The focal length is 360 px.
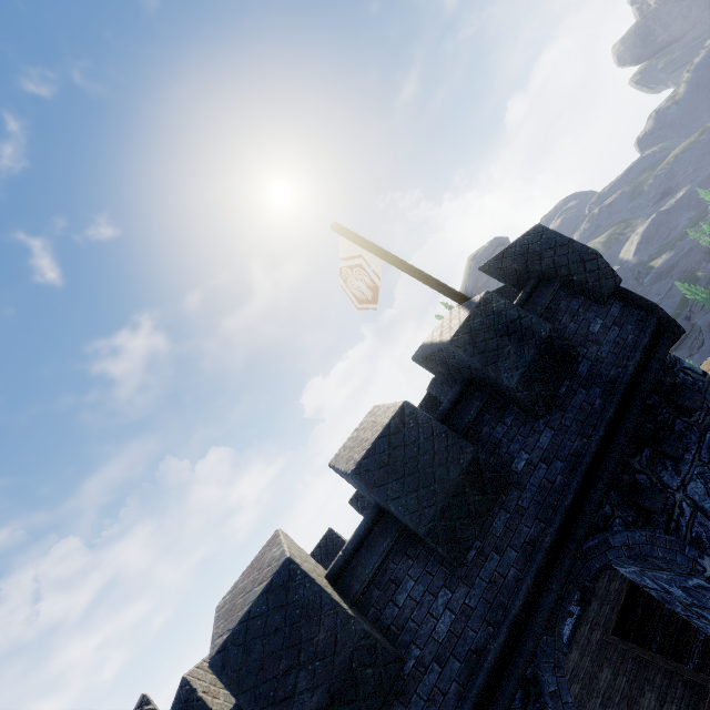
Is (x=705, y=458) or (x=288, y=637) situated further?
(x=705, y=458)

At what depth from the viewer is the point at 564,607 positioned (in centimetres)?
487

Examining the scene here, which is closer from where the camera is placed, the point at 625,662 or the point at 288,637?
the point at 288,637

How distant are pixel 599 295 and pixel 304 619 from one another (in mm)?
6963

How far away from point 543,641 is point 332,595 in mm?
2966

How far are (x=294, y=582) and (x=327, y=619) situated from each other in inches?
21.4

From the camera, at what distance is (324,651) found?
13.0 feet

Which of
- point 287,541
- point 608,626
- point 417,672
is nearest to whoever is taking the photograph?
point 417,672

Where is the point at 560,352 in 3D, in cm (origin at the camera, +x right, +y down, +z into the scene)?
(330, -4, 570)

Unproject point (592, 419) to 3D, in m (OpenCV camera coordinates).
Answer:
(3.75, 1.02, 5.59)

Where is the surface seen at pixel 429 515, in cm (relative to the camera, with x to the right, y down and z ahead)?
(96, 206, 455)

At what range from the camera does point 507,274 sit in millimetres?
7105

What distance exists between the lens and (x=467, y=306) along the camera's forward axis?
6.30 meters

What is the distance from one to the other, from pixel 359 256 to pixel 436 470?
623 centimetres

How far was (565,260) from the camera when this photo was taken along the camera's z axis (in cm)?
662

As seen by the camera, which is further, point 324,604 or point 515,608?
point 515,608

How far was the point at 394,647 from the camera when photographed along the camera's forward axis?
4258 millimetres

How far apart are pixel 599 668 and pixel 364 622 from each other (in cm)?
964

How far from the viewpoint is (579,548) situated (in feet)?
16.0

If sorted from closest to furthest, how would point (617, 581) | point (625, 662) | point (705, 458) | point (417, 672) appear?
point (417, 672)
point (705, 458)
point (625, 662)
point (617, 581)

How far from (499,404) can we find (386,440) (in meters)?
2.07

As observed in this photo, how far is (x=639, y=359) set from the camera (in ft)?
19.6

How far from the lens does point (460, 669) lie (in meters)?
4.29
